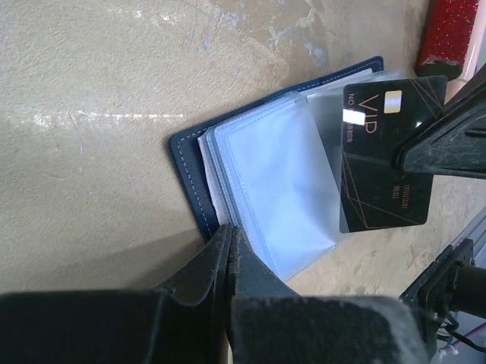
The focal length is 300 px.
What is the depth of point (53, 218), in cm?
10.5
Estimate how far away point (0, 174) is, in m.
0.09
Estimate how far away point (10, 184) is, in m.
0.10
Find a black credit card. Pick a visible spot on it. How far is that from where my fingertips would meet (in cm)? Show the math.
Where the fingertips would meet: pixel (231, 233), depth ≈ 14.8 cm
Black credit card: pixel (382, 196), depth ≈ 17.1 cm
Ahead = object depth - fingertip depth = 17.1 - 14.8 = 2.3 cm
Right of the fingertips ≈ 8.6 cm
Down from the fingertips ≈ -1.7 cm
Total distance = sqrt(ahead^2 + right^2 + down^2) = sqrt(2.3^2 + 8.6^2 + (-1.7)^2) = 9.1 cm
